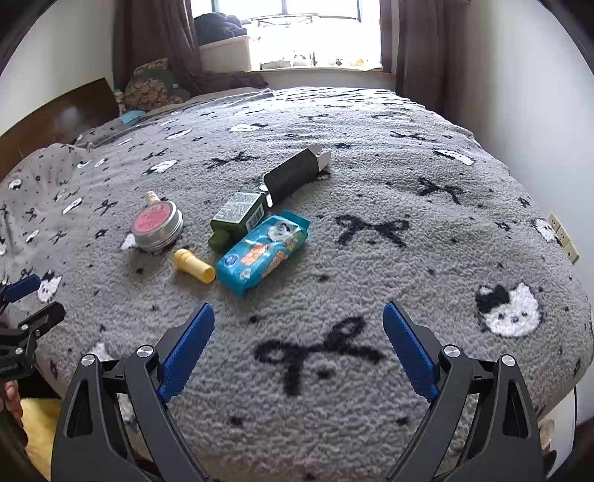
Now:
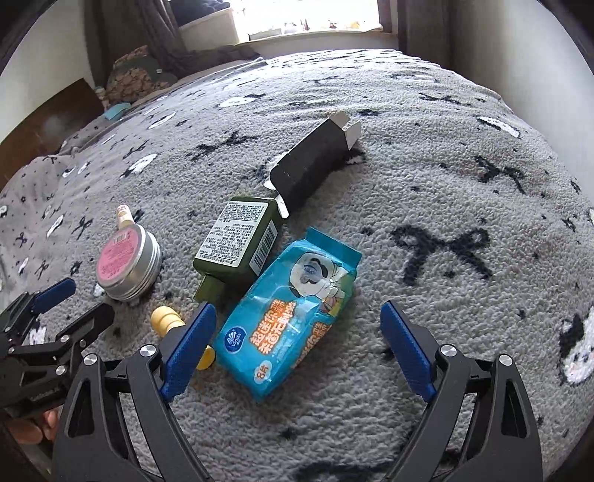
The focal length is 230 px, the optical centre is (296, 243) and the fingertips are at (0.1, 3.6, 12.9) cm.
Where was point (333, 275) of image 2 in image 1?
[292, 231]
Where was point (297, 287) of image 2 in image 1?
[271, 237]
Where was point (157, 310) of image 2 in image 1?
[178, 251]
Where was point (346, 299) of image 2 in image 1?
[299, 244]
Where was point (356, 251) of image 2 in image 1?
[307, 221]
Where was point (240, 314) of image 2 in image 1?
[236, 249]
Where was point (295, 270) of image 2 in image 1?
[271, 229]
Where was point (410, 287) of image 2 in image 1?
[341, 246]
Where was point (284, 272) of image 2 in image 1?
[265, 230]
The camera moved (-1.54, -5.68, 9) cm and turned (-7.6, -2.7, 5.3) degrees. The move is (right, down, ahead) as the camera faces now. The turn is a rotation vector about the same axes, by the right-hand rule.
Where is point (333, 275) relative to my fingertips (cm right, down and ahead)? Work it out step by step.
Match in image 1: (292, 231)
Lens distortion: small
With the camera's turn undone = (292, 231) rotated by (7.6, 2.7, -5.3) degrees = (300, 200)
Shift in y = 200 − 275 = -75 px
Pixels from centre = 200 − 243 = -43 px
Depth = (focal length × move down − pixels from centre × move ahead) / shift = (230 × (-5.68) − (-43) × 9) / (-75) = (-1306.4 − (-387)) / (-75) = -919.4 / (-75) = 12.3 cm
Right of the camera = (x − centre x) × depth / focal length = (333 − 296) × 12.3 / 230 = 2.0 cm
Down from the camera = (y − centre y) × depth / focal length = (275 − 243) × 12.3 / 230 = 1.7 cm
Offset = (right, down, depth) − fingertips = (2.0, 1.7, 12.3) − (0.1, 3.6, 12.9) = (1.9, -1.9, -0.6) cm
Between the fingers? no
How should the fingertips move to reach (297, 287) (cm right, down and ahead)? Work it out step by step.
Match in image 1: (271, 237)
Lens distortion: small
With the camera's turn undone = (271, 237) rotated by (7.6, 2.7, -5.3) degrees = (280, 208)
Shift in y = 208 − 287 = -79 px
Pixels from centre = 208 − 243 = -35 px
Depth = (focal length × move down − pixels from centre × move ahead) / shift = (230 × (-5.68) − (-35) × 9) / (-79) = (-1306.4 − (-315)) / (-79) = -991.4 / (-79) = 12.5 cm
Right of the camera = (x − centre x) × depth / focal length = (297 − 296) × 12.5 / 230 = 0.1 cm
Down from the camera = (y − centre y) × depth / focal length = (287 − 243) × 12.5 / 230 = 2.4 cm
Offset = (right, down, depth) − fingertips = (0.1, 2.4, 12.5) − (0.1, 3.6, 12.9) = (0.0, -1.2, -0.4) cm
Between the fingers? maybe
